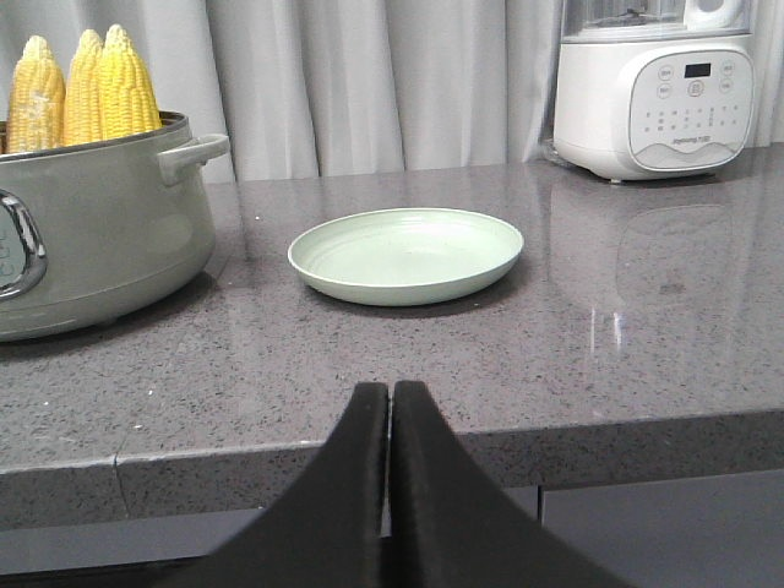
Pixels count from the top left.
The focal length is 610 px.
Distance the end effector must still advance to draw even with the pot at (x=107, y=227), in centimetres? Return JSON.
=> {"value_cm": 30.3}
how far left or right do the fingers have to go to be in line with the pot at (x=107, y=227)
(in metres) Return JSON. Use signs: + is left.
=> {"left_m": 0.187}
